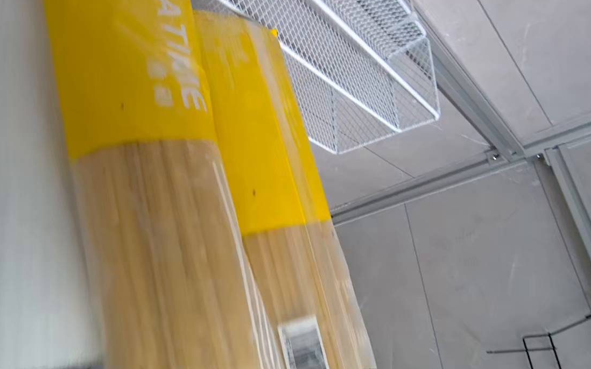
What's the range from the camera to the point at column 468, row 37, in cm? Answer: It's about 49 centimeters away.
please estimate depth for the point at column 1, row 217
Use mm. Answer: Depth: 120 millimeters.
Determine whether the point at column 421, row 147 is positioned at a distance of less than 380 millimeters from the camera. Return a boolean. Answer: False
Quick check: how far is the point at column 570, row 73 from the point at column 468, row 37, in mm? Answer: About 200 millimeters.
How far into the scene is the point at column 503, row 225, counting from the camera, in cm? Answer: The depth is 76 centimeters.
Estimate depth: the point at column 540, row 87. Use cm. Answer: I'd say 60 centimeters.
